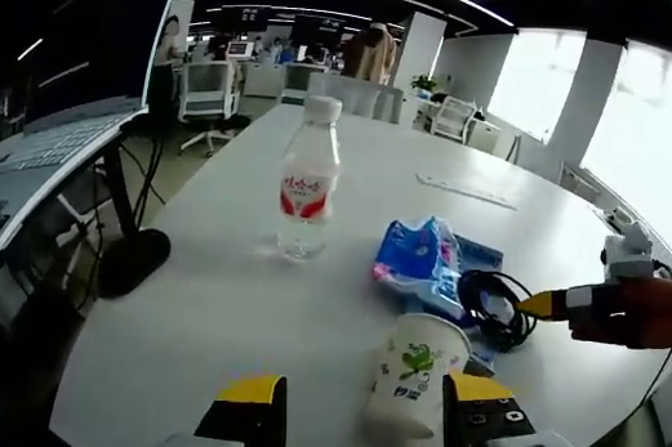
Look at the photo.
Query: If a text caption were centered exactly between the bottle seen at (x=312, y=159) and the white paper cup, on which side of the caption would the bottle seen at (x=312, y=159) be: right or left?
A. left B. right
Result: A
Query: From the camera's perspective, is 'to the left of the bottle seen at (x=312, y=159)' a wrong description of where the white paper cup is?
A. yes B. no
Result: A
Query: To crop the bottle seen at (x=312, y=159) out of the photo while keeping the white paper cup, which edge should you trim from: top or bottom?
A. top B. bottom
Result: A
